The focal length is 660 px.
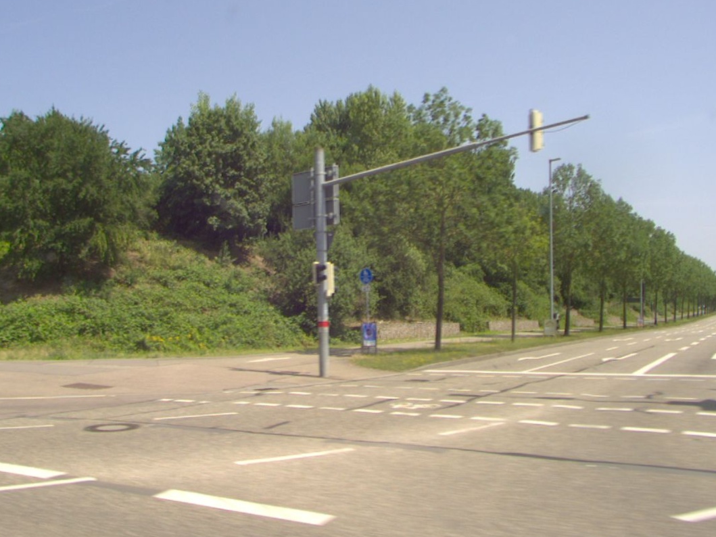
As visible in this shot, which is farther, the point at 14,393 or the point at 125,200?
the point at 125,200

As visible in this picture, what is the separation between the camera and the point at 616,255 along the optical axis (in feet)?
148

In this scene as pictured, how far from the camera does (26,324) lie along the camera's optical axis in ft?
84.4

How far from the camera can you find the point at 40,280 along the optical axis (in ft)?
99.6

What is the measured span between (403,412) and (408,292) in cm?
3809

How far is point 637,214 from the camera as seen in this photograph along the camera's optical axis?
183 feet

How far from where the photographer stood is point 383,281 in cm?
4632

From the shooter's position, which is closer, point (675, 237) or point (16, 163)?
point (16, 163)

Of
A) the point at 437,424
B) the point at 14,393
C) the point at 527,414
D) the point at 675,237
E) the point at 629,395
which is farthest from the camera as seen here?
the point at 675,237

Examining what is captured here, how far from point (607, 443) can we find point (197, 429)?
16.9ft

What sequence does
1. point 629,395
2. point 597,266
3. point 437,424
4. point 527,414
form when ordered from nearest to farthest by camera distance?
point 437,424, point 527,414, point 629,395, point 597,266

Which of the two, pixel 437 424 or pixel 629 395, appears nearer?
pixel 437 424

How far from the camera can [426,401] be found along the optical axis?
12.4 metres

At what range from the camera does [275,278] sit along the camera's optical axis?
127 feet

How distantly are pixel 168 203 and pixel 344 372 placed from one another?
86.5 feet

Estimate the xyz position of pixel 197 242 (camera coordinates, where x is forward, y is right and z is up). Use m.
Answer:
(40.12, -9.86, 1.53)

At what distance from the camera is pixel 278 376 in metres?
18.4

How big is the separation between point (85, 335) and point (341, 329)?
542 inches

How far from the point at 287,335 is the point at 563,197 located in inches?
929

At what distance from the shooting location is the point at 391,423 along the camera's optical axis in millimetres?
9658

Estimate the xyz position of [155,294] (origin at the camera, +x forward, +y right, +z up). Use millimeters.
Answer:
(30231, -9479, -1165)

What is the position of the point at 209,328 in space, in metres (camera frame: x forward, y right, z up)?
(28.35, -6.47, -2.50)

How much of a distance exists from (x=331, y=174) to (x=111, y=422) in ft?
35.6
